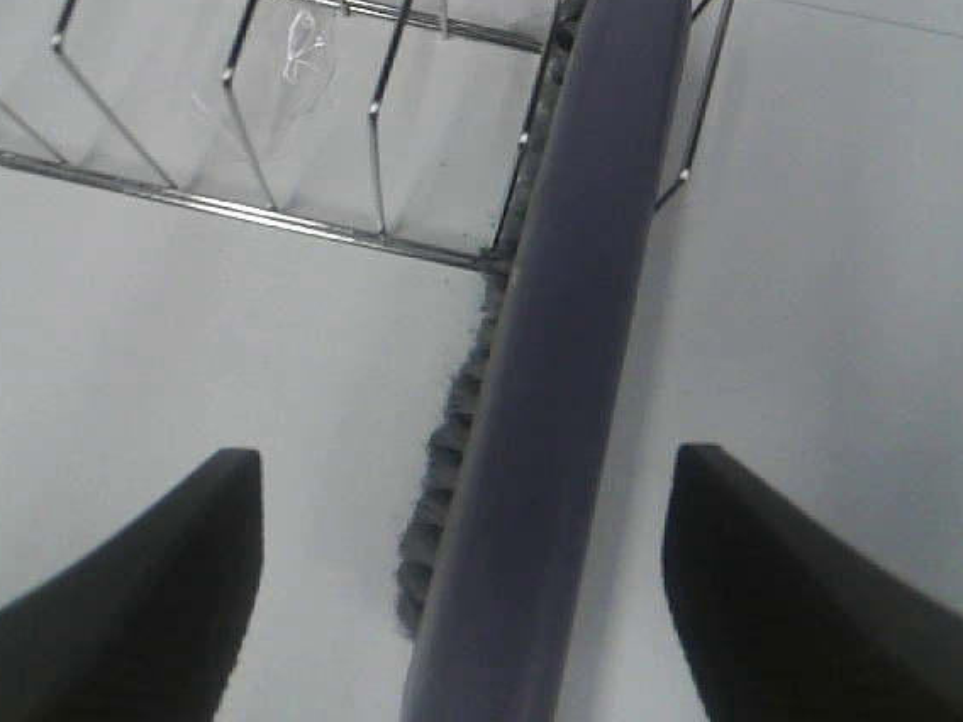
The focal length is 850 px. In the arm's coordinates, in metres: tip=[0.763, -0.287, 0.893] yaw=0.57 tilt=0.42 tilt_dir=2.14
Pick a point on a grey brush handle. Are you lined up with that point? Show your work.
Grey brush handle: at (490, 646)
Going straight down, the gripper lands at: (451, 404)
Gap right in the picture ≈ 0.007 m
Gap up in the picture ≈ -0.044 m
Picture right, in the arm's axes = (cos(yaw), sin(yaw)) = (cos(0.57), sin(0.57)) = (0.842, 0.540)
Picture up, in the arm's axes = (-sin(yaw), cos(yaw)) = (-0.540, 0.842)
Move = gap right × picture right + gap up × picture up = 0.007 × (0.842, 0.540) + (-0.044) × (-0.540, 0.842) = (0.030, -0.033) m
Target = tip + move = (0.763, -0.287) + (0.030, -0.033) = (0.793, -0.320) m
Length of the move = √(0.030² + (-0.033)²) = 0.045 m
Lined up (within 0.02 m)? 0.045 ≥ 0.02, so no
